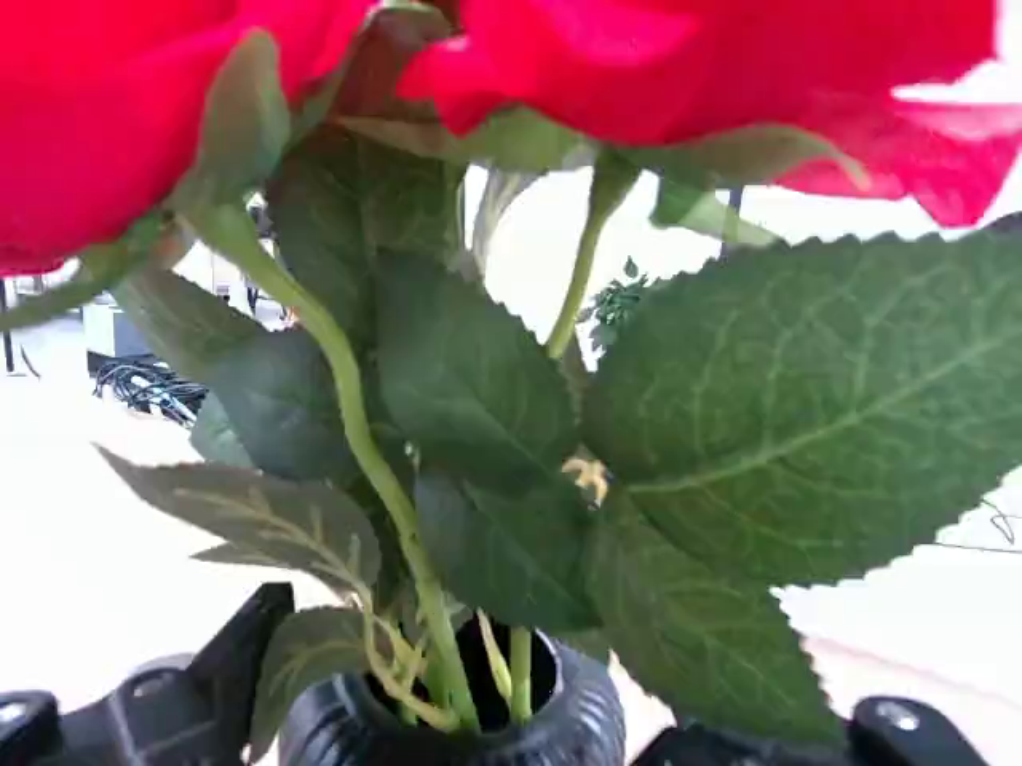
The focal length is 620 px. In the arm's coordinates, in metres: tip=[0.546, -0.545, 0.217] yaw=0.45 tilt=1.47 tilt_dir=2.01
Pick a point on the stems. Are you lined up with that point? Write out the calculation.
Stems: at (412, 543)
Going straight down, the gripper lands at: (471, 685)
Gap right in the image ~ -0.015 m
Gap up in the image ~ -0.019 m (measured parallel to the ground, though from here the point appears above the landing spot)
Image right, in the arm's axes = (cos(yaw), sin(yaw)) = (cos(0.45), sin(0.45)) = (0.900, 0.435)
Image up, in the arm's axes = (-sin(yaw), cos(yaw)) = (-0.435, 0.900)
Move = gap right * image right + gap up * image up = -0.015 * (0.900, 0.435) + (-0.019) * (-0.435, 0.900) = (-0.005, -0.024) m
New position = tip + move = (0.546, -0.545) + (-0.005, -0.024) = (0.541, -0.569) m
Length of the move = sqrt((-0.005)**2 + (-0.024)**2) = 0.025 m
Lined up (within 0.02 m)? 0.025 >= 0.02, so no
